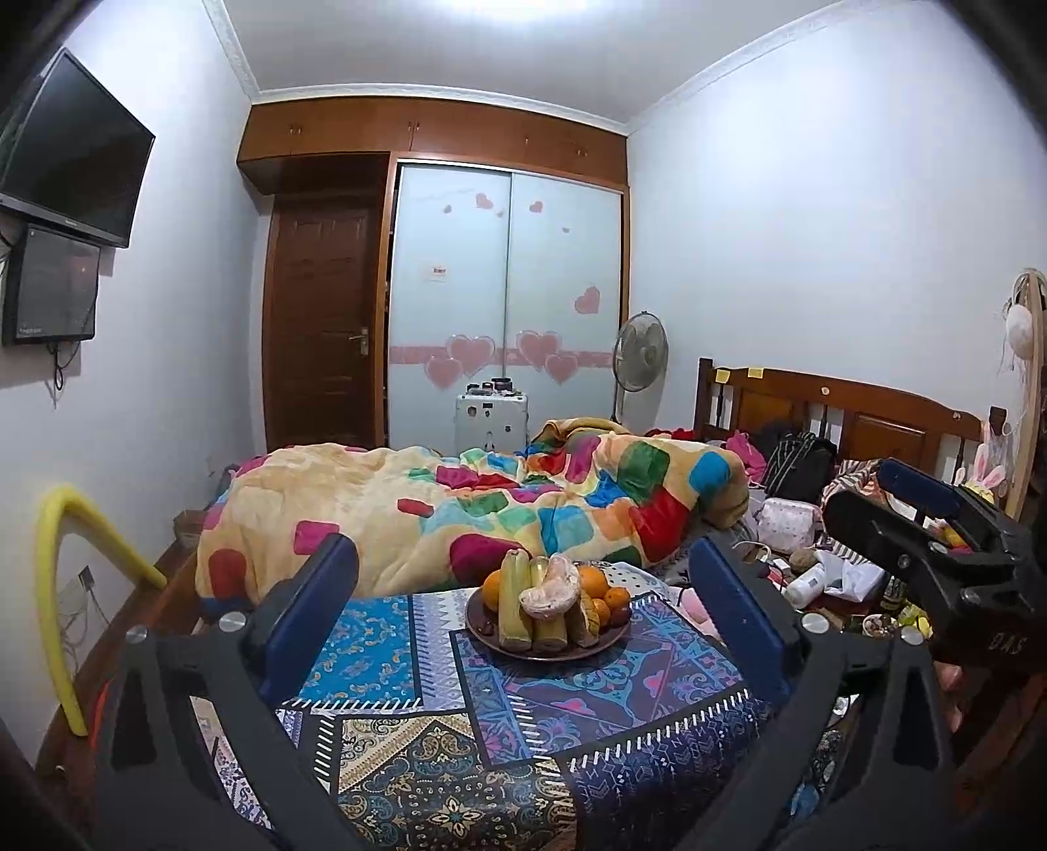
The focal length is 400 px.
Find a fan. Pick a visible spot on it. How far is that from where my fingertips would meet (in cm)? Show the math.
Where the fingertips would meet: pixel (524, 526), depth ≈ 13.1 cm
Fan: pixel (641, 347), depth ≈ 202.3 cm
Forward = object depth - fingertip depth = 202.3 - 13.1 = 189.2 cm
Right of the fingertips ≈ 61.2 cm
Down from the fingertips ≈ -42.5 cm
Straight-line distance = sqrt(forward^2 + right^2 + down^2) = sqrt(189.2^2 + 61.2^2 + (-42.5)^2) = 203.3 cm
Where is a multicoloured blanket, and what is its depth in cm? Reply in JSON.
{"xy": [430, 521], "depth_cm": 76.6}
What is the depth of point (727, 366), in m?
1.719
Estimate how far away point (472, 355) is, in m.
2.313
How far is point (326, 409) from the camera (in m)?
2.638
